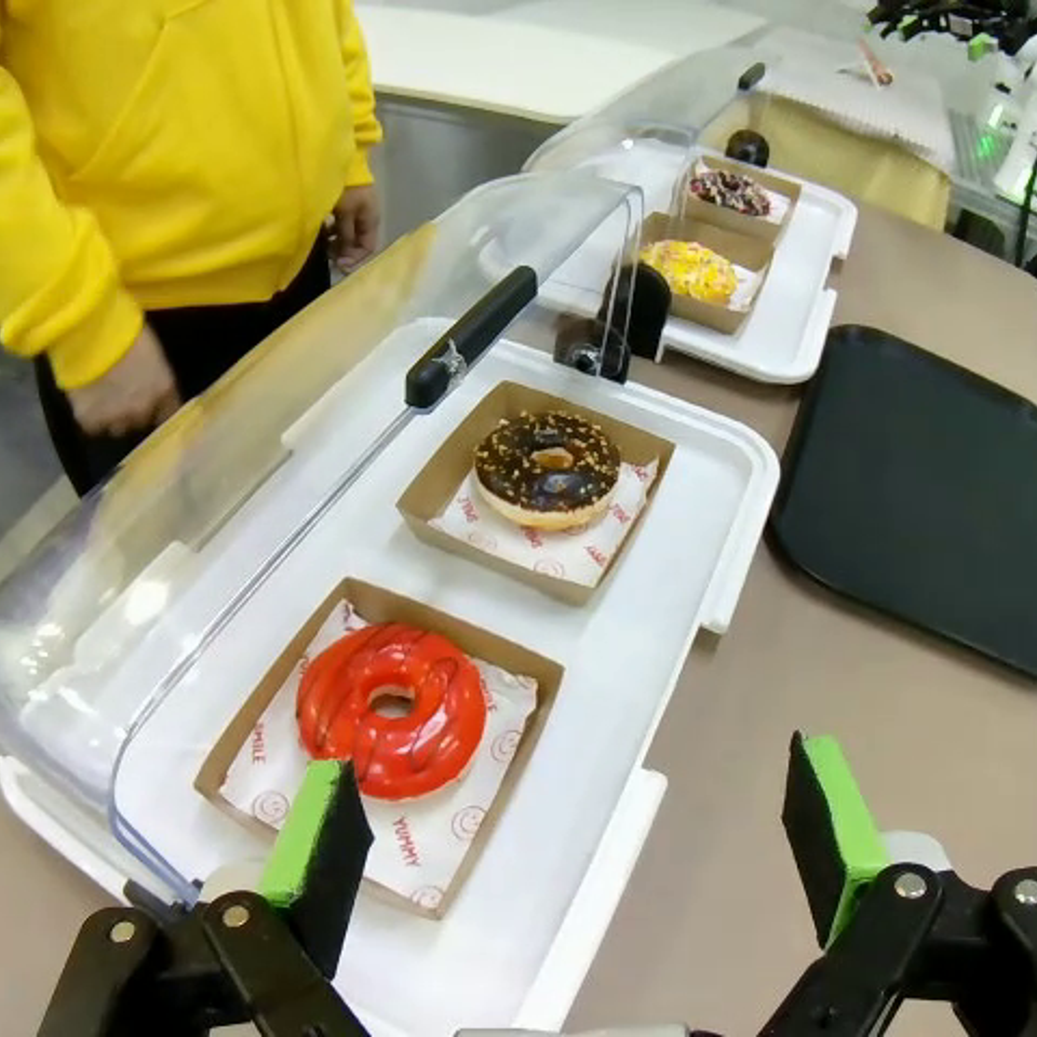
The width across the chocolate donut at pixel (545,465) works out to 0.09 m.
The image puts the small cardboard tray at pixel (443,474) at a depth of 0.49 m.
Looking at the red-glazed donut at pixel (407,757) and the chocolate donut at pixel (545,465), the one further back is the chocolate donut.
